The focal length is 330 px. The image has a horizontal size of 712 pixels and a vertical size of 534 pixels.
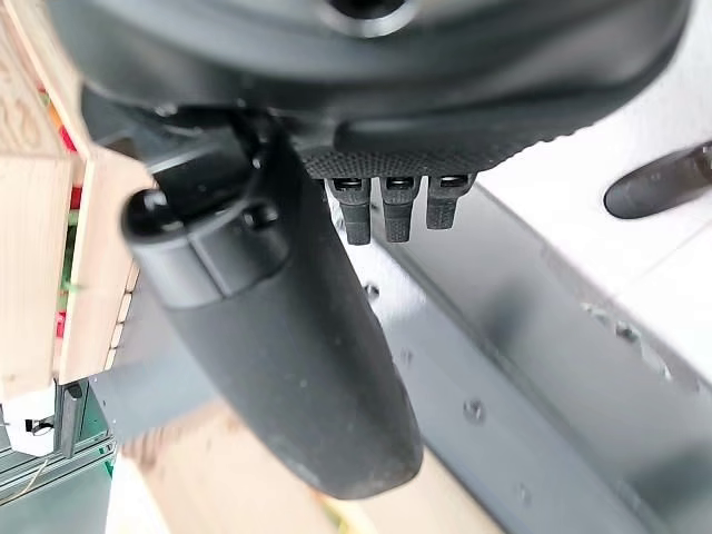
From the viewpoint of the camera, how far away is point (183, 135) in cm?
5.0

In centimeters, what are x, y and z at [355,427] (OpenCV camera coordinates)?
(0.1, 3.3, 7.4)

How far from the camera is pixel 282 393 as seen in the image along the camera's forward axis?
0.07m

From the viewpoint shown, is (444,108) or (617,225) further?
(617,225)

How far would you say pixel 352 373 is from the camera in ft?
0.23

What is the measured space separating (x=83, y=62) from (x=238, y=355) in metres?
0.05

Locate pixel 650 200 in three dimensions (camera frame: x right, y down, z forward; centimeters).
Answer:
(43.8, -11.8, 48.4)

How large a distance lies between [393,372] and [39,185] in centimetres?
38.6

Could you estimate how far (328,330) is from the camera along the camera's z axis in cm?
6.4

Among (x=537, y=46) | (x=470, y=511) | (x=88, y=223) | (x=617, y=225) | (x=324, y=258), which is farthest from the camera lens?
(x=617, y=225)

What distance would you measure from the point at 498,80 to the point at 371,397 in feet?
0.20

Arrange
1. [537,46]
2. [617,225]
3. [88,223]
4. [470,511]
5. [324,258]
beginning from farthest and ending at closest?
[617,225] > [88,223] > [470,511] > [324,258] > [537,46]

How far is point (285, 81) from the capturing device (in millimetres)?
44

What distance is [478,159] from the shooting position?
7.1cm

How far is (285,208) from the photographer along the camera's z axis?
0.181 ft

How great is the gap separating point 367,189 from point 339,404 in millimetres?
98

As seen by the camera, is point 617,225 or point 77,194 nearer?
point 77,194

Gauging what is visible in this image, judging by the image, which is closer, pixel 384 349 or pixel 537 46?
pixel 537 46

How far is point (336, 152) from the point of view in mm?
65

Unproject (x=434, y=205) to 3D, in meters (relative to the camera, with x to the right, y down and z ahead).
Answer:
(0.037, -0.034, 0.150)

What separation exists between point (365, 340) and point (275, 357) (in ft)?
0.07

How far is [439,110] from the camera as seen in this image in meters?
0.05

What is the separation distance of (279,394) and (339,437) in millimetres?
19
